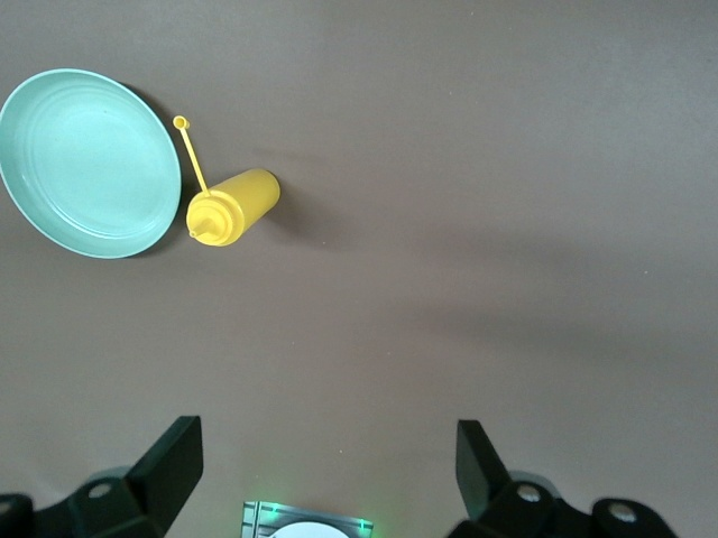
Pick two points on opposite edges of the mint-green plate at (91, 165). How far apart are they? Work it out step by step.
Physical size ≈ 19.7 cm
Opposite edges: (90, 72), (90, 256)
Size in the image = 256 − 72 = 184 px
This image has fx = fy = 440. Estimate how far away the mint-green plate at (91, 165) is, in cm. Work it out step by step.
Distance from the camera = focal length × physical size ÷ size in the image = 440 × 19.7 ÷ 184 = 47.1 cm
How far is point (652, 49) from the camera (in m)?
0.416
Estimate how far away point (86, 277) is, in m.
0.531
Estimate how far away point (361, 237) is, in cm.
49.2
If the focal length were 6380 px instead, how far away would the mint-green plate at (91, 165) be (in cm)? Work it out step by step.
Distance from the camera = focal length × physical size ÷ size in the image = 6380 × 19.7 ÷ 184 = 683.1 cm
